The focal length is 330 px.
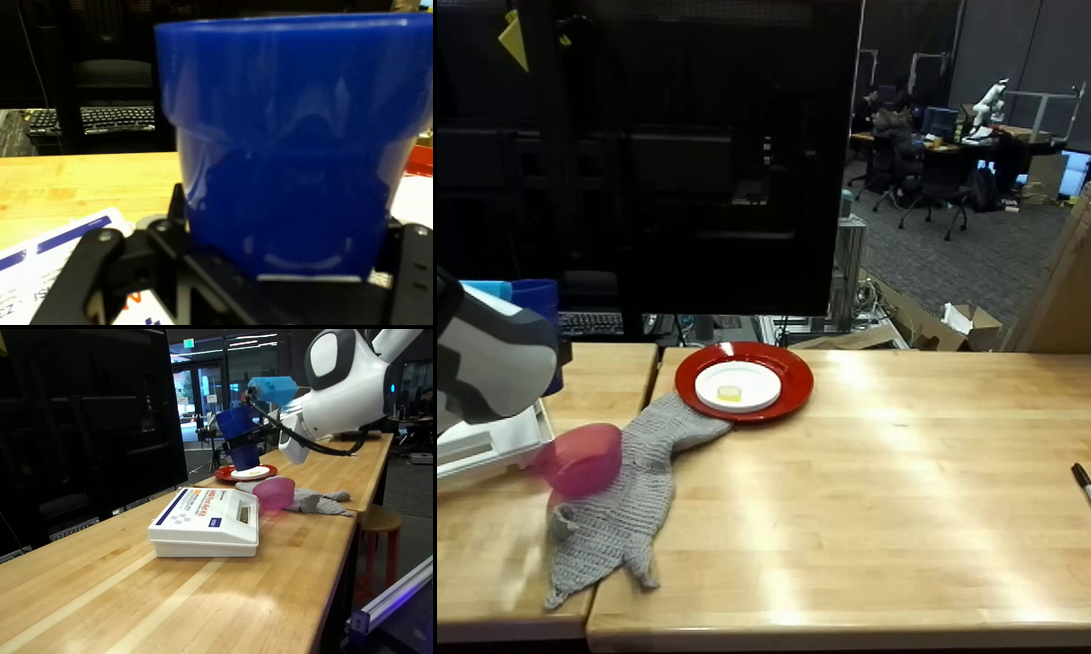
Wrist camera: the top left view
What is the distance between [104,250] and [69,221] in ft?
1.065

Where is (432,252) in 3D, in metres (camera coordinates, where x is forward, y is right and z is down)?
(0.103, 0.066, 0.028)

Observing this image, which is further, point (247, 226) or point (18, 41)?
point (18, 41)

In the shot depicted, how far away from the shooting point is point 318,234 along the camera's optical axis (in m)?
0.098

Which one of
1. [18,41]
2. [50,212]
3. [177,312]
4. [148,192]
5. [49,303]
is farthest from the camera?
[18,41]

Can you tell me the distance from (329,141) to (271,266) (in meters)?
0.046

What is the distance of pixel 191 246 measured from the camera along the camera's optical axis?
0.349ft

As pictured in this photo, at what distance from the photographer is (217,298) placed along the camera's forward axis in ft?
0.264

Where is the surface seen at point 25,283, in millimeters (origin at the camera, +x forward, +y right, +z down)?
(256, -150, 95)

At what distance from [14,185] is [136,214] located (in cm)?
17.2

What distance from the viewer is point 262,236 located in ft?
0.325

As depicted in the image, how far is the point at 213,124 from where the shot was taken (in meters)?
0.085

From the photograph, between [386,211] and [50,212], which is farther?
[50,212]

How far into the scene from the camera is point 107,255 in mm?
99

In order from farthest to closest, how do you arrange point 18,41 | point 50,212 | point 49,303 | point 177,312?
point 18,41 → point 50,212 → point 177,312 → point 49,303

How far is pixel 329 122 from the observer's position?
76mm

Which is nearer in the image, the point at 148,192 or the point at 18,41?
the point at 148,192

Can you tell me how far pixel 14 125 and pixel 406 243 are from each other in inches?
97.51

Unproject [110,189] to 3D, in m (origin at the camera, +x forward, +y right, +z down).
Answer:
(0.447, -0.143, 0.037)

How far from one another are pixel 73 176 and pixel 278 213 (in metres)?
0.426

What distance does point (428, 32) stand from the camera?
0.070m

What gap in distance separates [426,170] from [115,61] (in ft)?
2.471

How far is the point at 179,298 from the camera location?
99 millimetres
